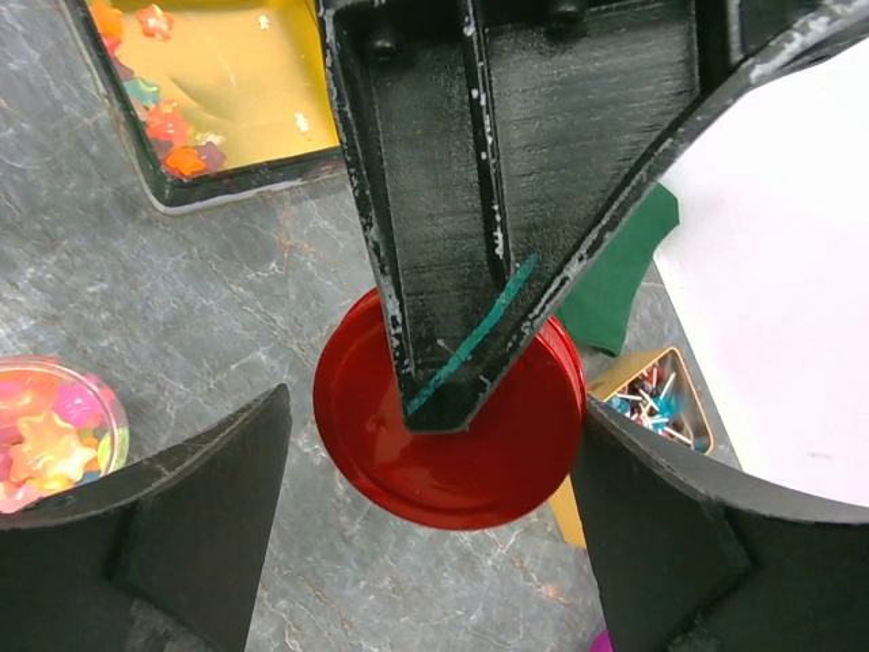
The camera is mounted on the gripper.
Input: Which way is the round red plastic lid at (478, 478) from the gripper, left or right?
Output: right
